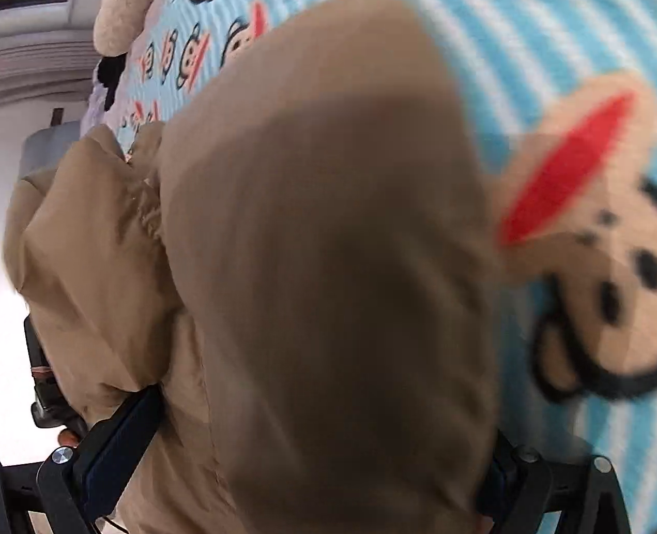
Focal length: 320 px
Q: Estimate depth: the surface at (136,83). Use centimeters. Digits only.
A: 38.7
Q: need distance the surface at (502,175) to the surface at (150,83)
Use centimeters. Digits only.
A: 44.0
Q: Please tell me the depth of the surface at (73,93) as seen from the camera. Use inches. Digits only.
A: 58.5
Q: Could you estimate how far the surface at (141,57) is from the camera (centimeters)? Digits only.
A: 37.2
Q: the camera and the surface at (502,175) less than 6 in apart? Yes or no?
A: Yes.
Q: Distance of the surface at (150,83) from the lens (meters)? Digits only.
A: 0.328
